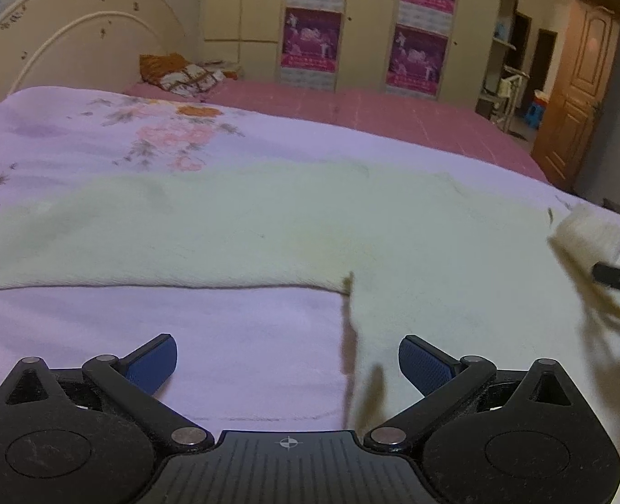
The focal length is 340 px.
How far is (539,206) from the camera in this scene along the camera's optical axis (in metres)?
0.335

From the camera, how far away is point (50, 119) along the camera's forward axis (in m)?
0.302

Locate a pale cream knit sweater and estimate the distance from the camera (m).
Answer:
(271, 233), 0.229 m

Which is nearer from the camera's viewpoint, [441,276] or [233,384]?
[233,384]

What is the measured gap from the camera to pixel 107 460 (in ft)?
0.150

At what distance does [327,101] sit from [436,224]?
1443 millimetres

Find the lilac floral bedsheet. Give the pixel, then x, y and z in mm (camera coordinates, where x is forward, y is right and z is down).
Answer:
(62,133), at (288, -271, -134)

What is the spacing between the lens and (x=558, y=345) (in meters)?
0.184

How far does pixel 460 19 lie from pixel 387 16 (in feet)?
1.685

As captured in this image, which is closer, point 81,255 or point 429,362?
point 429,362

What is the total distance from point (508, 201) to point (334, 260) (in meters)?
0.234

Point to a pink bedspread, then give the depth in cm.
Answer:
(358,114), 129.1 cm

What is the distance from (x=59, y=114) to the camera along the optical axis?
1.019 ft

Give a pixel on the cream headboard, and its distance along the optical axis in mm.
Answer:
(62, 42), 747 mm

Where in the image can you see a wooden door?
(581, 92)

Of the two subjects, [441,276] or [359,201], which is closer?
[441,276]

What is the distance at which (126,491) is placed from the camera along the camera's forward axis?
4.0cm

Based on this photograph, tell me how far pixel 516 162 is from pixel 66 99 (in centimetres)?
146.0

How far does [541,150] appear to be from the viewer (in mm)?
2627

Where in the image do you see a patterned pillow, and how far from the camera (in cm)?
(187,76), 138.1 cm

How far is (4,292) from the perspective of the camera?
15.3 cm

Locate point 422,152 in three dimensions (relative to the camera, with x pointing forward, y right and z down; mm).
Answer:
(370, 130, -115)

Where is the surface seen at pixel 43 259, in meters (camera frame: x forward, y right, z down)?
(0.179, -0.178, 0.004)
